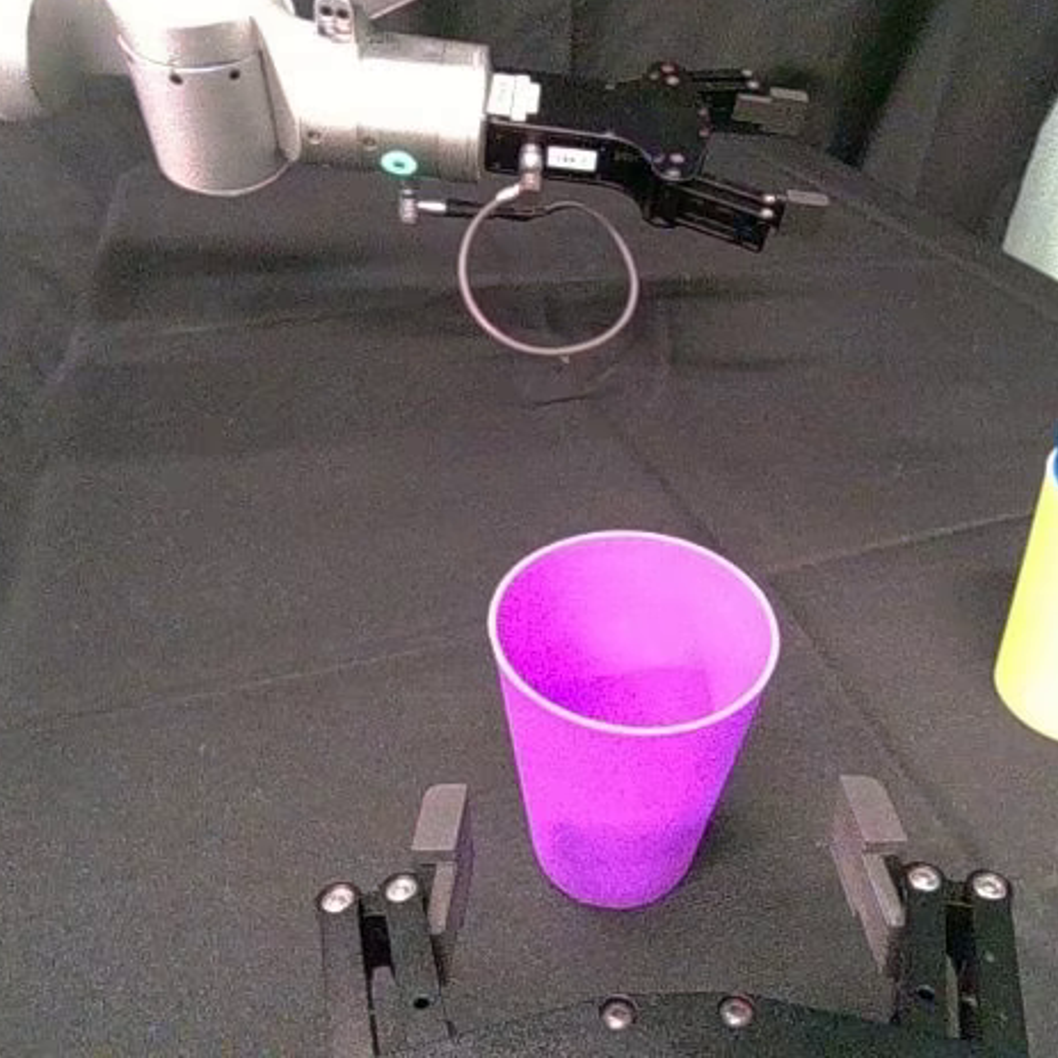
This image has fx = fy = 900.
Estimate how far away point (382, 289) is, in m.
0.53
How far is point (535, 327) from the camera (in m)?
0.50
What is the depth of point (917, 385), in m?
0.47
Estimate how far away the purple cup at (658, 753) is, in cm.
22.9
